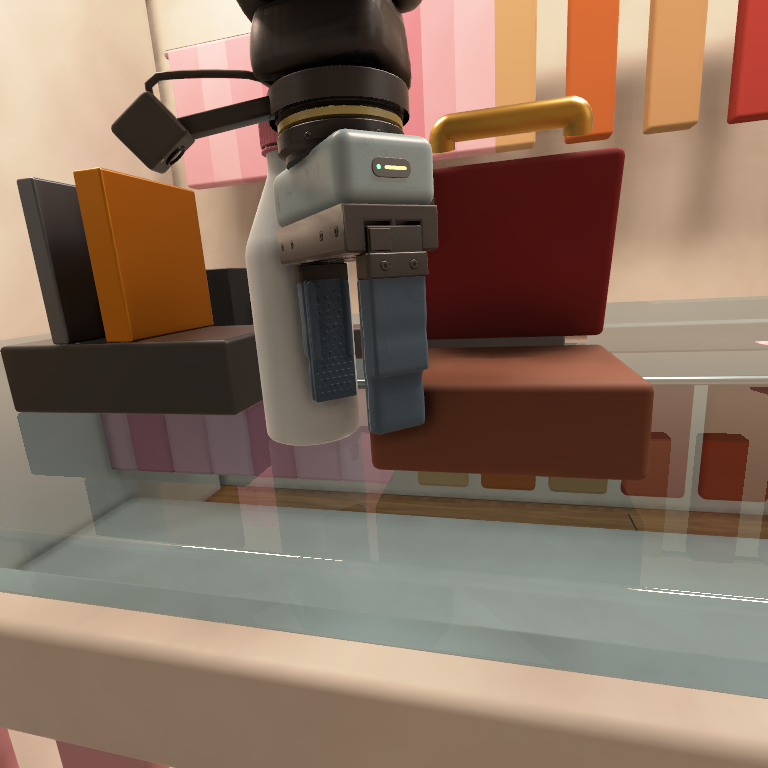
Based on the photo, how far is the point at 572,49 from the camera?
1.426 meters

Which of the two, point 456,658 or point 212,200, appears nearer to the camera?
point 456,658

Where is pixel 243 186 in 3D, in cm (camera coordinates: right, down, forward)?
(-62.1, -87.3, 205.0)

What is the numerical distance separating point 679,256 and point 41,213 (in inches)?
76.27

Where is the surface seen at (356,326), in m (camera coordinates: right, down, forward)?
(-0.040, -0.085, 0.682)

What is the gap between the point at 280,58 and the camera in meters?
0.205

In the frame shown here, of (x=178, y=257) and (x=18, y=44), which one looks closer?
(x=178, y=257)

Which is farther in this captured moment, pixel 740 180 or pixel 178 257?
pixel 740 180

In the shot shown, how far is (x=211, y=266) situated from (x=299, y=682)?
87.42 inches

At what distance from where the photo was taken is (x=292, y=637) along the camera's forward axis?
23.5 centimetres

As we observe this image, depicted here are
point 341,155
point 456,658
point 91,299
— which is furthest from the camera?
point 91,299

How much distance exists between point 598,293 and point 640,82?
1.811 m

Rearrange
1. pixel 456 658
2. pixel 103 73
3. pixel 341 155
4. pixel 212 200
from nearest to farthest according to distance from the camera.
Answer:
pixel 341 155 < pixel 456 658 < pixel 103 73 < pixel 212 200

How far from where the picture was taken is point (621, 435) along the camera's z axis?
221 millimetres

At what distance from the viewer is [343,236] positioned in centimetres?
19.5

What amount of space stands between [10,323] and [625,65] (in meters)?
2.187

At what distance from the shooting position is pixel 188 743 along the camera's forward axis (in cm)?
24.2

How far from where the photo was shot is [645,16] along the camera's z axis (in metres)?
1.574

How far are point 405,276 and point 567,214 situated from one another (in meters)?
0.140

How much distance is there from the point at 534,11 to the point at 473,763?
1844 mm

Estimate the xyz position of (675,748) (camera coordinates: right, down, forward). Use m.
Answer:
(0.111, 0.138, 0.176)

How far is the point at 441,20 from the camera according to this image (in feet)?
4.890

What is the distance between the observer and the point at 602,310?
31.4 centimetres
